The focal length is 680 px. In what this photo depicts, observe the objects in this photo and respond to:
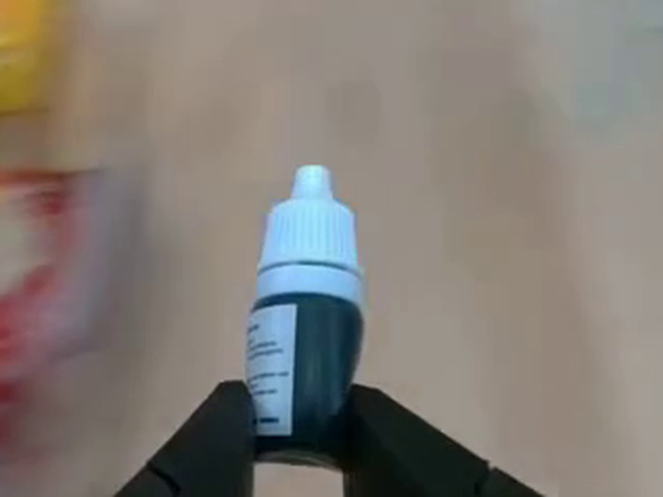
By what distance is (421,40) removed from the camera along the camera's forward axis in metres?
0.35

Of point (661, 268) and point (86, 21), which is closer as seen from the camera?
point (661, 268)

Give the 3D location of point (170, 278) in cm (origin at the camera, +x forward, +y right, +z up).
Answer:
(28.8, -7.1, -1.3)

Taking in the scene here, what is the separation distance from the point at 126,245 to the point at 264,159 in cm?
7.5

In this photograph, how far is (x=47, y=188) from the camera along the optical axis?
26.7 centimetres

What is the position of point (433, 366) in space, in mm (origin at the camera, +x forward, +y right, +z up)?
(266, 38, -46)

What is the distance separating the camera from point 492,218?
0.30 m

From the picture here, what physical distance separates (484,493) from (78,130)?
12.20 inches

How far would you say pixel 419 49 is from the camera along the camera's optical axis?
345 millimetres

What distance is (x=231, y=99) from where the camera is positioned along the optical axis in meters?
0.34

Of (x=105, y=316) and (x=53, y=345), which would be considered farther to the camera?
(x=105, y=316)

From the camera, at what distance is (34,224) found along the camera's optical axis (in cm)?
25.7

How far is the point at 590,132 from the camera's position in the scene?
31.7 cm

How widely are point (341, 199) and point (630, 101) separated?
135 mm

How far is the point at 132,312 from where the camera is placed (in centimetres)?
28.1

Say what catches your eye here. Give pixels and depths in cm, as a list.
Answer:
- small dropper bottle (302, 333): 9.9 cm

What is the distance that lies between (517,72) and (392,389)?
0.545 feet

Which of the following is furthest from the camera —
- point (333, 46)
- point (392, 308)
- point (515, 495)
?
point (333, 46)
